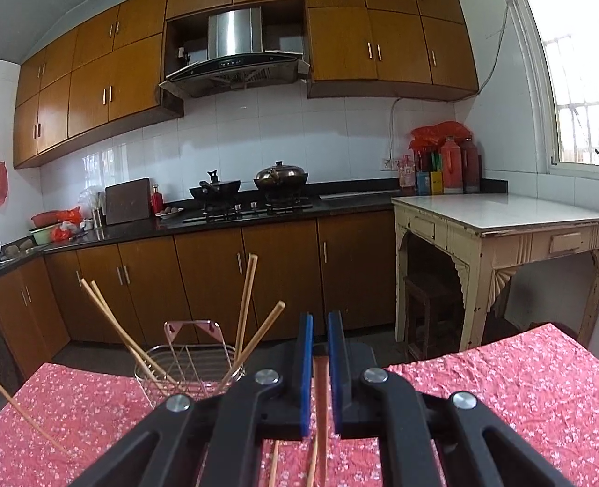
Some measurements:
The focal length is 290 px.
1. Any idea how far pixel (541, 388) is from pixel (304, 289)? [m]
About 1.245 metres
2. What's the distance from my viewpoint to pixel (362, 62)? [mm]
About 1383 millimetres
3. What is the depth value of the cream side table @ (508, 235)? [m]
About 0.610 metres
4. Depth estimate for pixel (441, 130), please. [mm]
About 1661 millimetres
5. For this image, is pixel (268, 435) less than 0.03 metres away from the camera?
No
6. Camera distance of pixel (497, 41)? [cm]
About 108.3 centimetres
